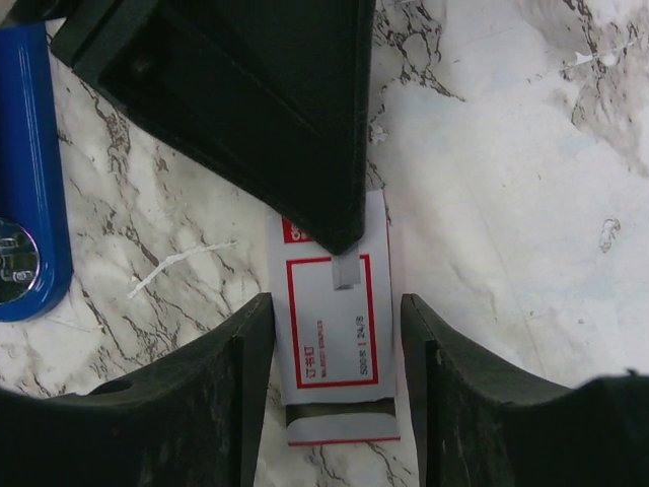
<question>What is the depth value of the surface at column 446, row 369? No need to be exact.</question>
<answer>3 inches</answer>
<question>What's the camera depth reading for the thin white scrap at column 168, row 260? No need to be exact.</question>
<answer>6 inches</answer>
<question>How far is the surface at column 405, row 261 from the thin white scrap at column 168, row 260? No need to be exact.</question>
<answer>3 inches</answer>
<question>Depth of the surface at column 405, row 261 from the viewer? No need to be exact.</question>
<answer>6 inches</answer>
<question>In this picture, how far from the camera is the surface at column 57, row 291? No need to be exact.</question>
<answer>6 inches</answer>
<question>Can you estimate how far the surface at column 141, row 307 is from the surface at column 57, row 291? No need to be exact.</question>
<answer>1 inch</answer>
<question>camera-to-surface at column 141, row 307 minus camera-to-surface at column 248, row 148? No need to be exact.</question>
<answer>2 inches</answer>
<question>What distance is there between the surface at column 573, row 119 and the surface at column 248, row 148? No need to be exact.</question>
<answer>4 inches</answer>
